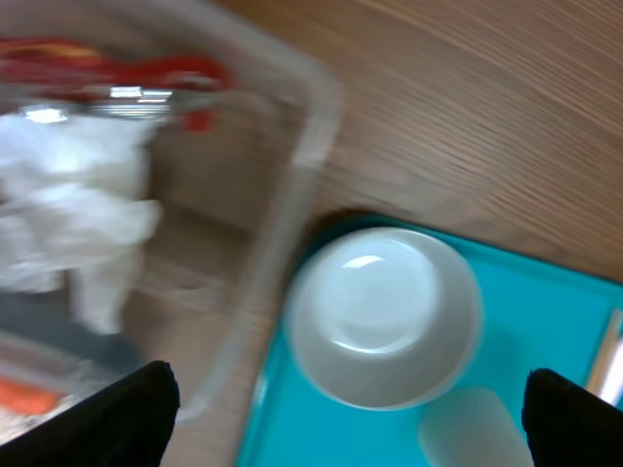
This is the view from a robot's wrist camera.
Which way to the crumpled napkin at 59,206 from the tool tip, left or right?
Left, as far as I can tell.
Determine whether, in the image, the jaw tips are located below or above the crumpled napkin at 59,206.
The jaw tips appear below the crumpled napkin at 59,206 in the image.
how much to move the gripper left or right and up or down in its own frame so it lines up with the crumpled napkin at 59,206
Move 17.3 cm left and 2.2 cm down.
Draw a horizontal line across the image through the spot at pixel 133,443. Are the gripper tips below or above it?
The gripper tips appear above the spot at pixel 133,443 in the image.
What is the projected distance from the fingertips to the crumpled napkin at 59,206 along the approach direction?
15.8 cm in the pointing direction.
